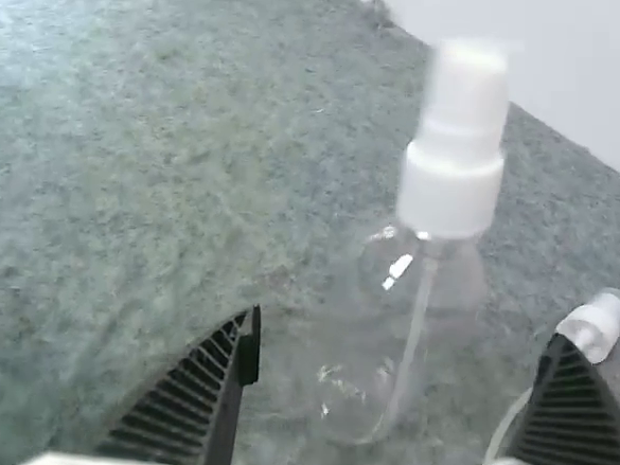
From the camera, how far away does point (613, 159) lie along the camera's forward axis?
32.9 centimetres

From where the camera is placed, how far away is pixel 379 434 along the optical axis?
19.6cm

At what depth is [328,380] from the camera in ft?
0.673

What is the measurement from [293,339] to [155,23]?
26.2 cm

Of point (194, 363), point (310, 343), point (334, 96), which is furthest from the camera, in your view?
point (334, 96)

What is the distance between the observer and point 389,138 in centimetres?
31.5

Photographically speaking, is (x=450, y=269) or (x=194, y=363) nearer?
(x=194, y=363)

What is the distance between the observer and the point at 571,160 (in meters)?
0.332

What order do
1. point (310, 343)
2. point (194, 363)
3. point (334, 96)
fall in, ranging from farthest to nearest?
point (334, 96) → point (310, 343) → point (194, 363)

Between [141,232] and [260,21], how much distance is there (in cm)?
21.7

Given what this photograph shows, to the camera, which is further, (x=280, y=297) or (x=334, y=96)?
(x=334, y=96)

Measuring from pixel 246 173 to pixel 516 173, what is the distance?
17.9cm

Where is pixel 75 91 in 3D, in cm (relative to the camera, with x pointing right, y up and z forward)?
(-14.3, 8.6, 29.4)

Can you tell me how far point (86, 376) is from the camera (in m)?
0.191

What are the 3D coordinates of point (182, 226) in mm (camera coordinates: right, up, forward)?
(-64, 3, 242)

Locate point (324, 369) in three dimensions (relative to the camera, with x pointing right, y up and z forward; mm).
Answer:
(6, -59, 208)

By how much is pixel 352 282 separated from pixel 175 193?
10.4 cm

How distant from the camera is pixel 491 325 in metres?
0.236

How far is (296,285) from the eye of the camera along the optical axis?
0.230 meters

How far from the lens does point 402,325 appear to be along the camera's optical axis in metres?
0.228

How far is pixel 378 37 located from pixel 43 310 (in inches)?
12.34

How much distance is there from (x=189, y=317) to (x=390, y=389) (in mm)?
94

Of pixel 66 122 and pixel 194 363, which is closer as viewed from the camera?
pixel 194 363
